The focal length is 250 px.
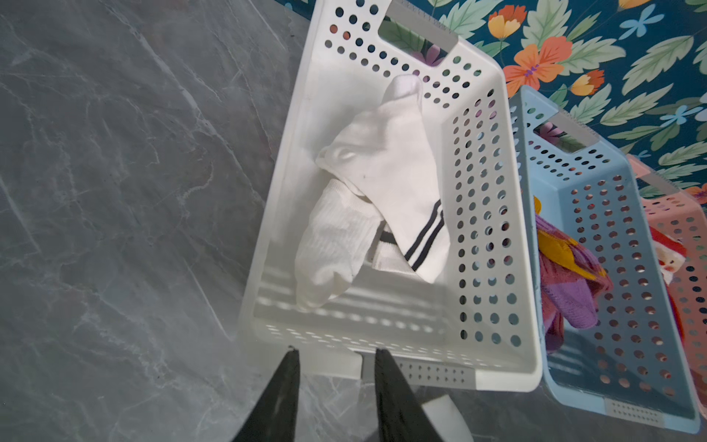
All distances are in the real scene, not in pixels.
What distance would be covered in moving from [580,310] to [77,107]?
0.45m

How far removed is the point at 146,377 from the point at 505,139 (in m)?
0.34

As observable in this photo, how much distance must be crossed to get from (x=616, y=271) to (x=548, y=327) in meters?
0.12

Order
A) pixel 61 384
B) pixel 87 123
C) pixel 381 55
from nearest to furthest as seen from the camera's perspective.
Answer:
pixel 61 384 < pixel 87 123 < pixel 381 55

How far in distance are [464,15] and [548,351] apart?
0.38m

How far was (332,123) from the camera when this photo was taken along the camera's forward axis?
0.26 metres

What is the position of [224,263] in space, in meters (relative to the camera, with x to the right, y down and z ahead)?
(-0.091, 0.030, 0.193)

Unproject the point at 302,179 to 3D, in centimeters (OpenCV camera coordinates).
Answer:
(-3.7, -3.8, 23.5)

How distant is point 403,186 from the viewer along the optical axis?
216mm

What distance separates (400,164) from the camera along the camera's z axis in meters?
0.21

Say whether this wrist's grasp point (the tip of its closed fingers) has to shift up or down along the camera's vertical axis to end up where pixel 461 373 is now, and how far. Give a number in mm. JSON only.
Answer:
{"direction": "down", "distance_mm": 36}

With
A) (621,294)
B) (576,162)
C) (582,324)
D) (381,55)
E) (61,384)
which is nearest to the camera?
(61,384)

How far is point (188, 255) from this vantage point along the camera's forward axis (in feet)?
0.61

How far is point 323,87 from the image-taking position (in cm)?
27.0

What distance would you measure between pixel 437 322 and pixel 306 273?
0.15 m

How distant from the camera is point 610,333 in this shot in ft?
0.97

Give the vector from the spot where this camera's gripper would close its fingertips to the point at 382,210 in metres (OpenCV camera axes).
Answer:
(0.035, -0.059, 0.116)

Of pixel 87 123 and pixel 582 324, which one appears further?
pixel 582 324

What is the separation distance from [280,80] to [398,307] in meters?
0.25

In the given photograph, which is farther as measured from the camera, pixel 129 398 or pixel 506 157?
pixel 506 157

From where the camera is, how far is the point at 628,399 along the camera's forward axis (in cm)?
26.6

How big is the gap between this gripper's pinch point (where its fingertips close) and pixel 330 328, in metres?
0.12

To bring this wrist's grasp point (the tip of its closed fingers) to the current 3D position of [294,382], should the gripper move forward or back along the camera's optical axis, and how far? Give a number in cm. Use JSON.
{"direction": "back", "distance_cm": 2.0}

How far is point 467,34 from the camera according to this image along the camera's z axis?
31.0 centimetres

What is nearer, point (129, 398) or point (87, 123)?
point (129, 398)

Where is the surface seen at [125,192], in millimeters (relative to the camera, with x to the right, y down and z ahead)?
(-159, -20, 182)

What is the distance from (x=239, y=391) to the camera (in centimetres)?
17.4
